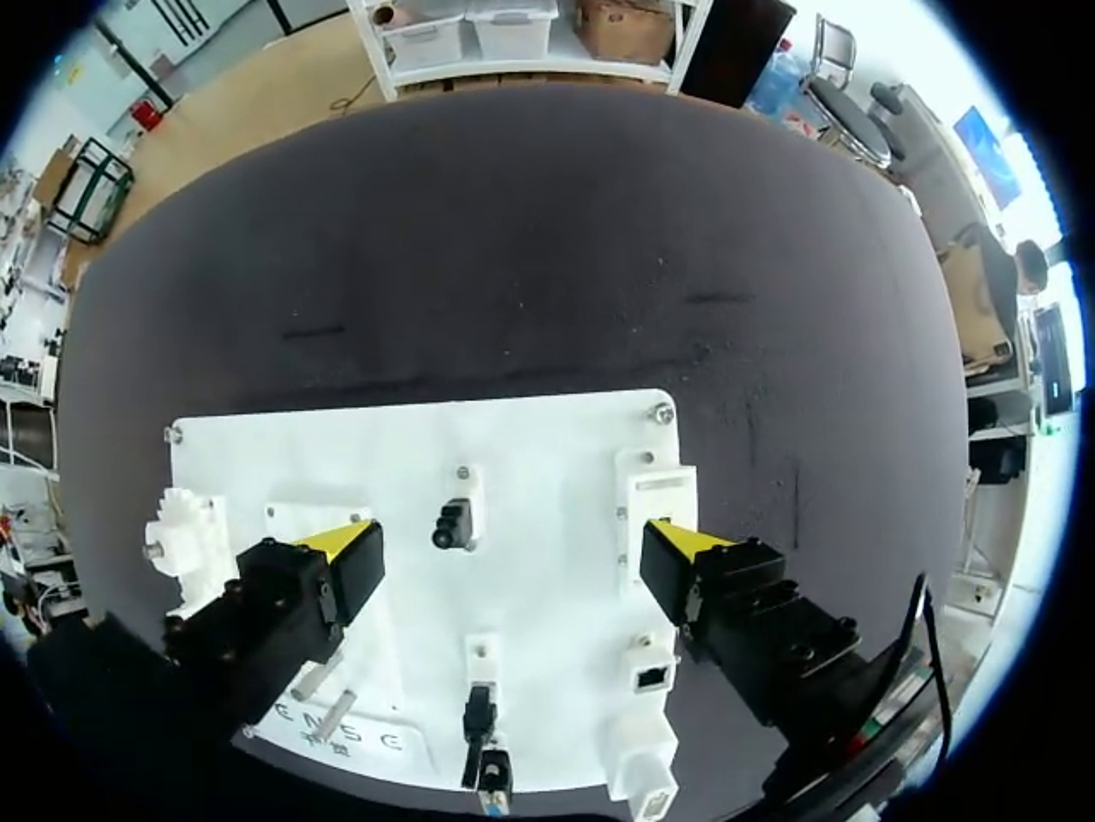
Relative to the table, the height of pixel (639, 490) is 2.8 cm.
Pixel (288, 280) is 0.0 cm above the table.
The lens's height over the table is 15.8 cm.
